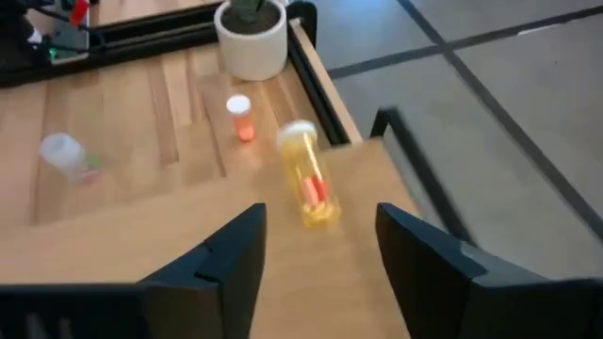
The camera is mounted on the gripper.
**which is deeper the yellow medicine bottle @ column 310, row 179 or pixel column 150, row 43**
pixel column 150, row 43

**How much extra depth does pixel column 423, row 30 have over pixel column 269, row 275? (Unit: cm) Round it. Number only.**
174

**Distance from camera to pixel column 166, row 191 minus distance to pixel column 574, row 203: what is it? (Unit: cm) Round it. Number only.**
-93

